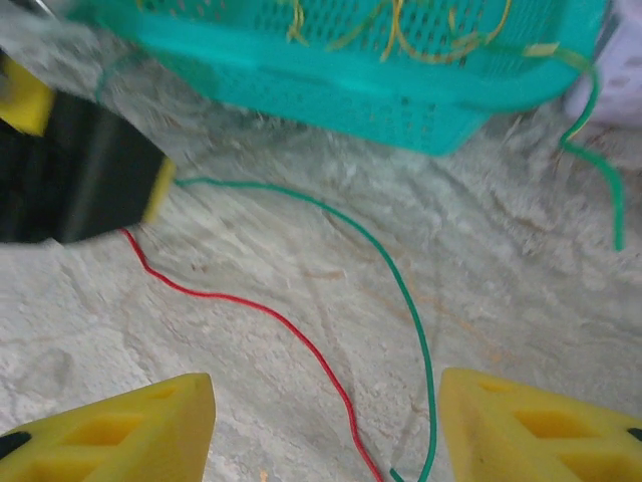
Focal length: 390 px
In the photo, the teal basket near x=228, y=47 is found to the left of the gripper.
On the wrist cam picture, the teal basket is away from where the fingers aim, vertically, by 7.6 cm up.
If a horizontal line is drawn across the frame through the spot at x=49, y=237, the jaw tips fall below it.
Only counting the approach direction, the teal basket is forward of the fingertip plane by 11.6 cm.
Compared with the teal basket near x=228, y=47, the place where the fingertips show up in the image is lower.
